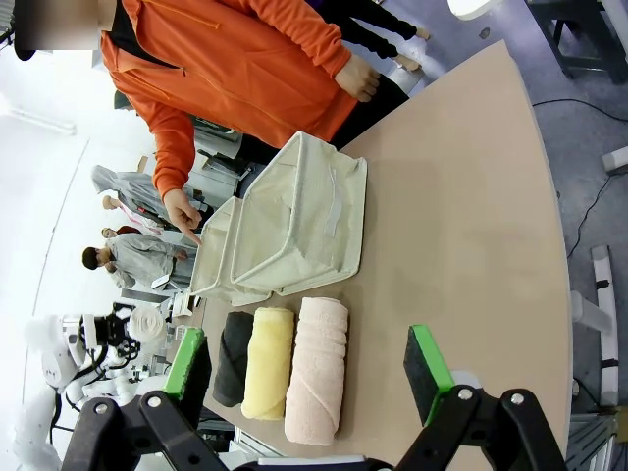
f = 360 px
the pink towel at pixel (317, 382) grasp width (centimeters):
7.5
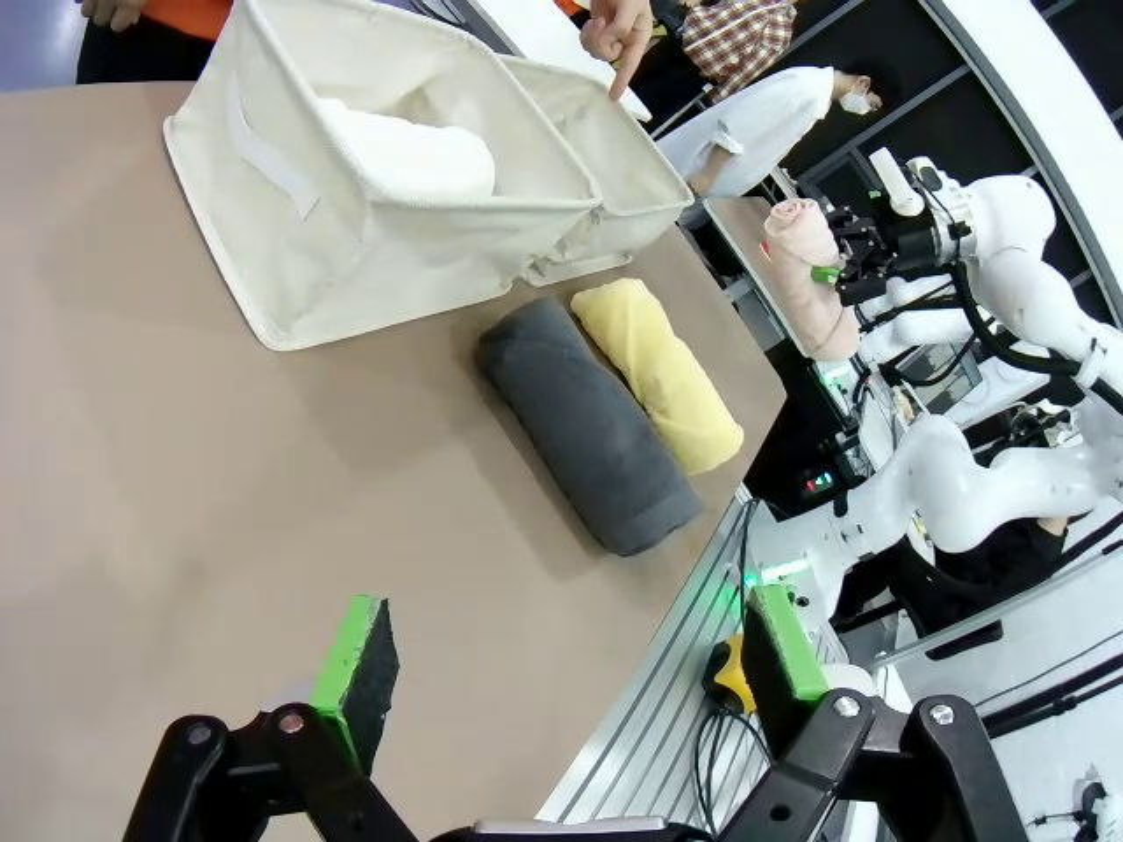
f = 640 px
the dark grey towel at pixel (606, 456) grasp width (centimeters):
8.3
